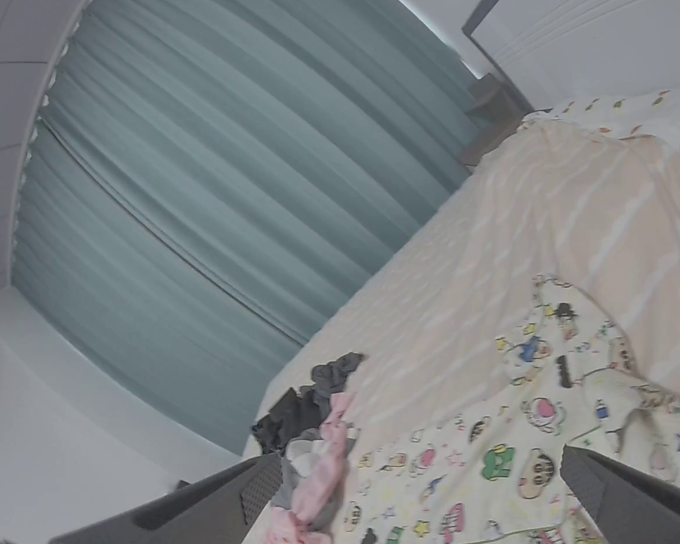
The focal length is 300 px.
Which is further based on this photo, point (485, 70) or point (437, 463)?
point (485, 70)

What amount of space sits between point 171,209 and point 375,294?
1.301 metres

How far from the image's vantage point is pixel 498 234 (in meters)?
0.557

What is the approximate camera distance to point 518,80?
867mm

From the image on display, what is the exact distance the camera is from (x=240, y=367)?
2045 millimetres

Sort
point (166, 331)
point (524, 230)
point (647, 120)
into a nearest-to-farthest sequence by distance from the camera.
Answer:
1. point (647, 120)
2. point (524, 230)
3. point (166, 331)

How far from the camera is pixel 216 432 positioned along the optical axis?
237.8 cm

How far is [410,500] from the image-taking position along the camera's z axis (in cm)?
34.5

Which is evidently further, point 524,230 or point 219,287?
point 219,287

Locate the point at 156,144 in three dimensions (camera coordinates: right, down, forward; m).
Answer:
(-1.031, -0.703, 1.535)

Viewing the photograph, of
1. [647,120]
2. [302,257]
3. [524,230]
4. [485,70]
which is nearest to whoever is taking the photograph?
[647,120]

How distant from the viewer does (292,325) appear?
6.065ft

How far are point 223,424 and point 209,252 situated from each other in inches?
59.05

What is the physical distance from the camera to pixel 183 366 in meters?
2.124

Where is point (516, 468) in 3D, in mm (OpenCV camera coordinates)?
(184, 216, 245)

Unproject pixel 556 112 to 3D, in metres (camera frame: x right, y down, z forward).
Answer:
(0.514, -0.426, 0.585)

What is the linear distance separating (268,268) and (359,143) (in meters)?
0.827

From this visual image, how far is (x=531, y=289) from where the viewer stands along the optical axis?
0.398 metres

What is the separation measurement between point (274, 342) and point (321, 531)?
150.4 cm

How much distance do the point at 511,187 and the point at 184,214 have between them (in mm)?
1663

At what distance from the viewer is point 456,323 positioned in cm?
54.6

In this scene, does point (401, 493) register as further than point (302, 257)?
No

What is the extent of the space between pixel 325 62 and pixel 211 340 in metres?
1.762
